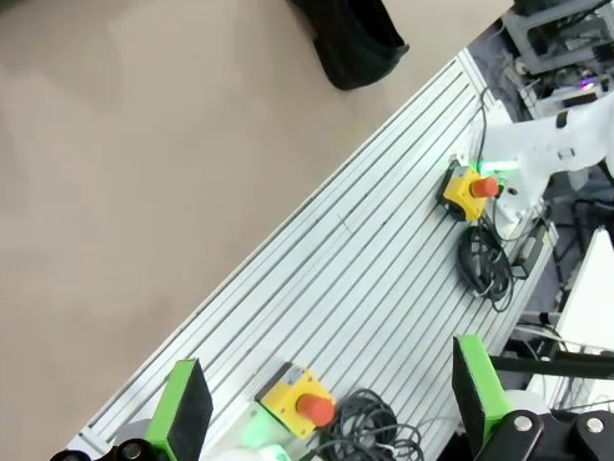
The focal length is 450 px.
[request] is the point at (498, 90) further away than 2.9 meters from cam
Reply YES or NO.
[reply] NO
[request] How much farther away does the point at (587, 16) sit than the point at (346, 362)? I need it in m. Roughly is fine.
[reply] 1.36
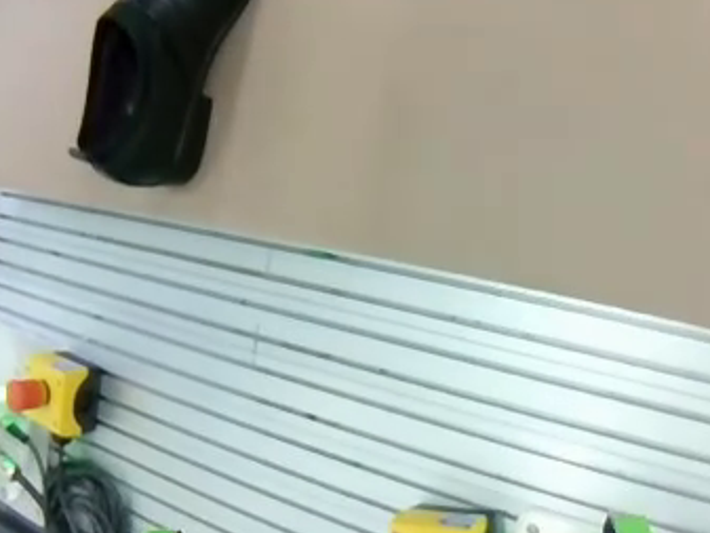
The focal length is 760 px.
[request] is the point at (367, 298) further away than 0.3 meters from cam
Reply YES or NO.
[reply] YES
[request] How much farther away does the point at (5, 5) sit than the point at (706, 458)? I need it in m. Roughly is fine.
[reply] 0.22
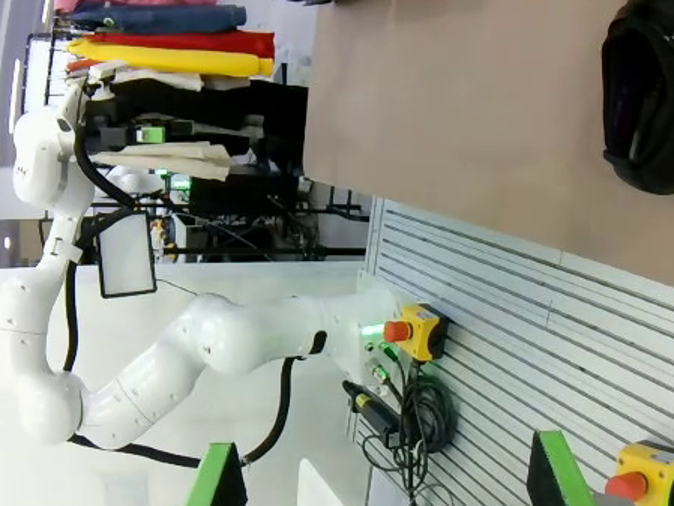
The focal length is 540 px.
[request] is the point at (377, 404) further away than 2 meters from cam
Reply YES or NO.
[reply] NO
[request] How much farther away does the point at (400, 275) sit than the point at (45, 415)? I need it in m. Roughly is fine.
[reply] 0.30
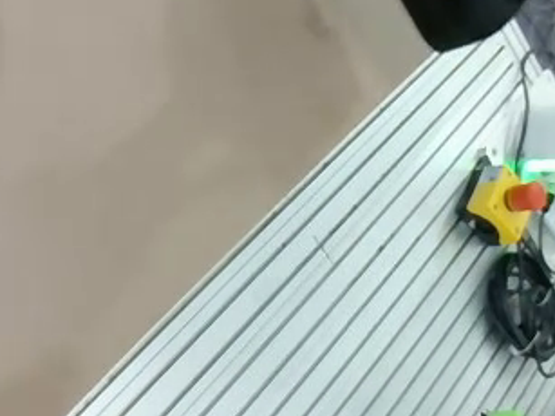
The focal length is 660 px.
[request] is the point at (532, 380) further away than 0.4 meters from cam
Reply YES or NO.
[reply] YES
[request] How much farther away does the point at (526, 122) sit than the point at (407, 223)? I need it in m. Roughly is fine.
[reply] 0.12
